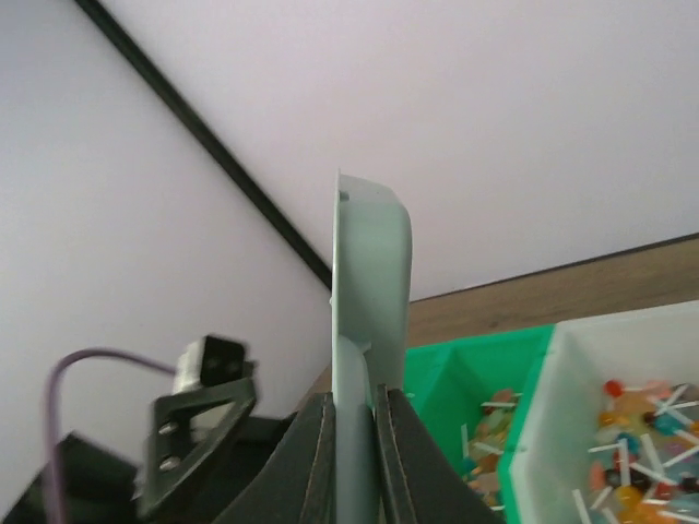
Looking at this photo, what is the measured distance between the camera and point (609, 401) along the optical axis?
1.152 feet

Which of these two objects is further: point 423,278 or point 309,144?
point 423,278

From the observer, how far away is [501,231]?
24.76 inches

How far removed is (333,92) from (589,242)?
41.9cm

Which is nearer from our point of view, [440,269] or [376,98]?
[376,98]

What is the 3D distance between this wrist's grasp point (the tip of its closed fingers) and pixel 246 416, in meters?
0.153

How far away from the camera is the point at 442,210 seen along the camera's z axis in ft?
2.187

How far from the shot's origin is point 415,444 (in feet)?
0.221

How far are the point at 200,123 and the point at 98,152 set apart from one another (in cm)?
19.9

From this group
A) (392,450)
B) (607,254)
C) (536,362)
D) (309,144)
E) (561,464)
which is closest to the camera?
(392,450)

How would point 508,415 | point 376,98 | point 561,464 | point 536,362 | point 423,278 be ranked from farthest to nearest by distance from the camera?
point 423,278 > point 376,98 > point 508,415 > point 536,362 > point 561,464

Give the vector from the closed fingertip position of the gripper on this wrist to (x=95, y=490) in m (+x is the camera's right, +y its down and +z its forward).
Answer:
(-0.172, 0.121, 0.190)

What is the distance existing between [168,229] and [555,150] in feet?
2.172

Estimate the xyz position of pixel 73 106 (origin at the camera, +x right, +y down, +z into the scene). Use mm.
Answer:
(-493, -280, 759)

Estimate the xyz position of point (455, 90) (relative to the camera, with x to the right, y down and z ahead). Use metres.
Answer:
(0.136, -0.215, 0.531)

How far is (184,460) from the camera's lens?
0.233 meters

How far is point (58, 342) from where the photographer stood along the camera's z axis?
664 mm

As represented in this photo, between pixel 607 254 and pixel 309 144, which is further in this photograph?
pixel 309 144

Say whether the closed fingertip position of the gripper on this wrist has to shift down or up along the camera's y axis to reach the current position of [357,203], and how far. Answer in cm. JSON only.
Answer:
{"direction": "up", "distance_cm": 5.1}

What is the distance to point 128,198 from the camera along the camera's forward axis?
77.7 centimetres

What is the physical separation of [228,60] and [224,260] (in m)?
0.366

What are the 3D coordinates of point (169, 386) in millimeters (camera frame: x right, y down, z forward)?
(-307, 216, 733)

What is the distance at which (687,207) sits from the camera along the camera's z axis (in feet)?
1.533

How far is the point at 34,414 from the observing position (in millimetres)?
627

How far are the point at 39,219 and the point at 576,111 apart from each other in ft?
2.606

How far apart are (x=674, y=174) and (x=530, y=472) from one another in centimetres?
37.4

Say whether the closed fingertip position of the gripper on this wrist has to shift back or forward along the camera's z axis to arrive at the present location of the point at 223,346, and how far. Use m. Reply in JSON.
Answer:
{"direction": "forward", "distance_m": 0.234}
